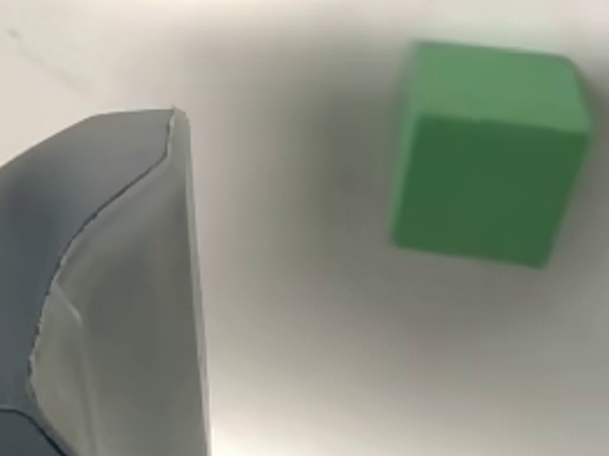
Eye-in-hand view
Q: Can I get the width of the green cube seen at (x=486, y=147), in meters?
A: 0.041 m
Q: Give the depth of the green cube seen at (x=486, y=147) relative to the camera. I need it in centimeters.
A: 20.8 cm
